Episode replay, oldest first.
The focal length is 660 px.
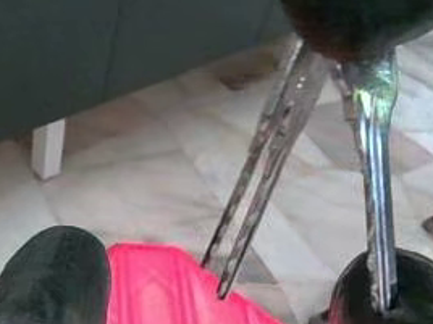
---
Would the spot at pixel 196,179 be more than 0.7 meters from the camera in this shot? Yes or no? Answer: Yes
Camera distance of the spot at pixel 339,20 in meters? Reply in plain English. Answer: The camera is 0.068 meters from the spot at pixel 339,20.
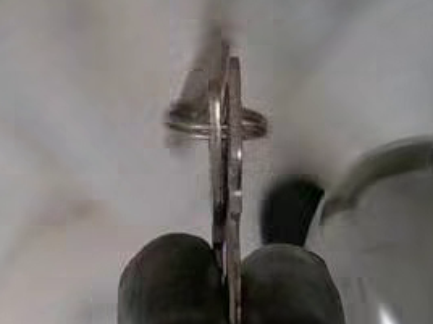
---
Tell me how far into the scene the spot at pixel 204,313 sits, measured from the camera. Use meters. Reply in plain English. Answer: Approximately 0.074 meters.
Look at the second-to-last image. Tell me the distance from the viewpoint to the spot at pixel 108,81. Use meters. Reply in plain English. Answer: Its depth is about 0.959 meters.
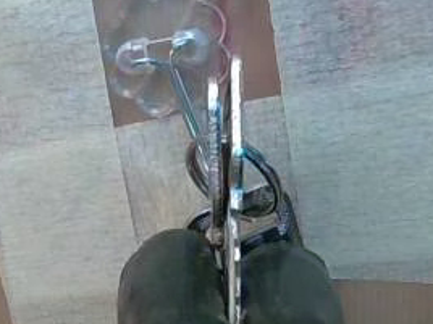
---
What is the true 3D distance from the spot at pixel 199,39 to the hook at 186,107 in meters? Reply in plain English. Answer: Close to 0.012 meters.
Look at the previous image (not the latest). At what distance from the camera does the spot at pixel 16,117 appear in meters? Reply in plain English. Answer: The spot at pixel 16,117 sits about 0.618 meters away.
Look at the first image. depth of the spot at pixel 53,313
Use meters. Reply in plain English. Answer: Estimated at 0.070 meters.
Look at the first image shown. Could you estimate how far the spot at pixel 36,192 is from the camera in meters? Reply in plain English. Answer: The camera is 1.135 meters from the spot at pixel 36,192.
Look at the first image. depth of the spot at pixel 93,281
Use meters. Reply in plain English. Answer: 0.090 meters or so.
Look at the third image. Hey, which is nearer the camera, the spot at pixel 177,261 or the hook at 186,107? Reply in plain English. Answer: The spot at pixel 177,261, I think.
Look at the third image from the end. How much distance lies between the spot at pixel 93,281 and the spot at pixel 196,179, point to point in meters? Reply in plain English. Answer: Roughly 1.168 meters in a straight line.
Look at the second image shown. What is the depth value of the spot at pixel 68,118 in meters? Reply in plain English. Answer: 0.615 meters from the camera.
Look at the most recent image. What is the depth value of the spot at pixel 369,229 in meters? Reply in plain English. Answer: About 0.121 meters.
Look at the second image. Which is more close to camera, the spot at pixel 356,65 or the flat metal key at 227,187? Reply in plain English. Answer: The flat metal key at 227,187 is the nearer one.
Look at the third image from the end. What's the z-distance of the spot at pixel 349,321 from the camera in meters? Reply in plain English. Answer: Roughly 0.091 meters.
